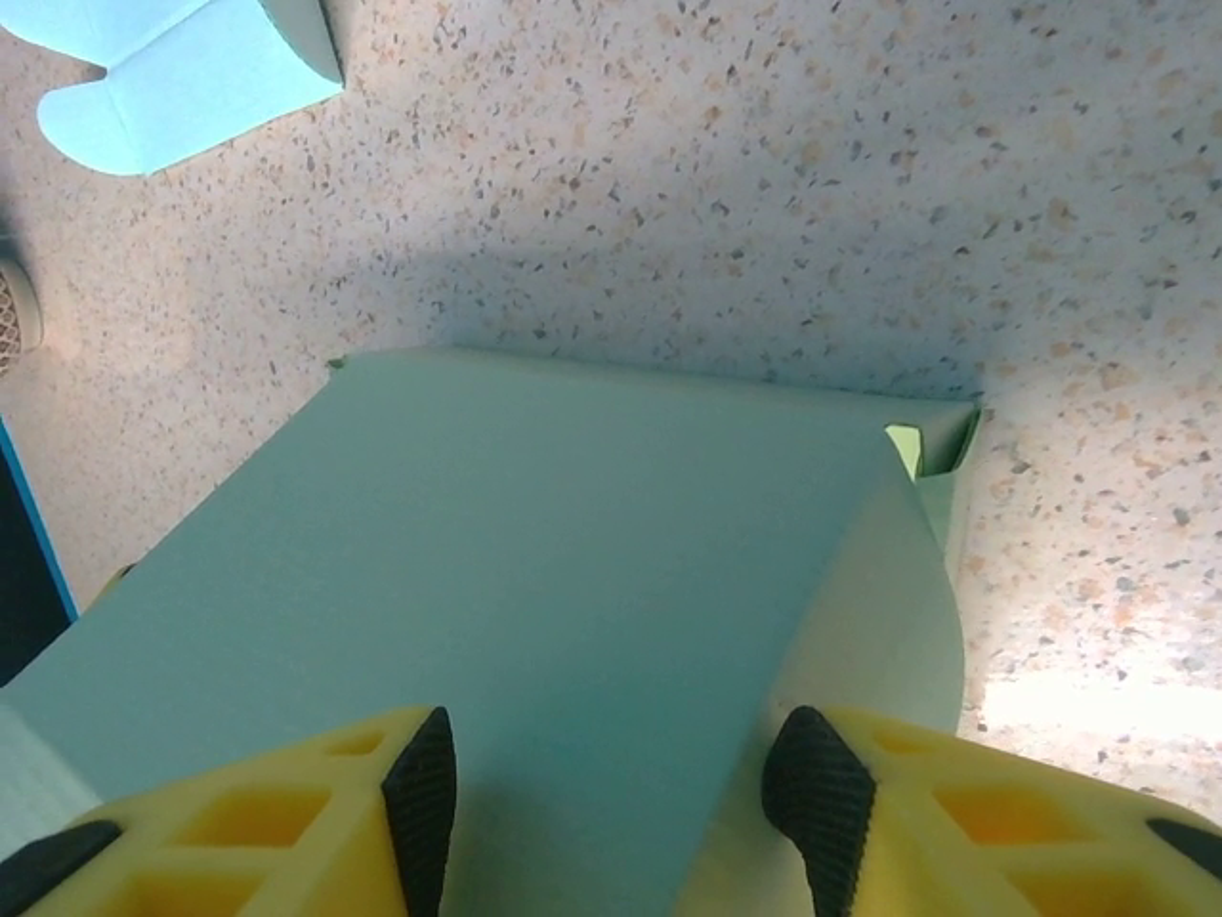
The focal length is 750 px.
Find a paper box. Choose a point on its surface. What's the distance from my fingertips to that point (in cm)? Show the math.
Where the fingertips would meet: at (625, 744), depth ≈ 9.3 cm
Paper box: at (621, 564), depth ≈ 11.3 cm
Ahead = object depth - fingertip depth = 11.3 - 9.3 = 2.0 cm
Right of the fingertips ≈ 0.0 cm
Down from the fingertips ≈ -2.0 cm
Straight-line distance = √(ahead² + right² + down²) = √(2.0² + 0.0² + (-2.0)²) = 2.8 cm
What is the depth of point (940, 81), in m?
0.133
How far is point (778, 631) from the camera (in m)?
0.099
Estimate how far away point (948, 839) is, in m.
0.060
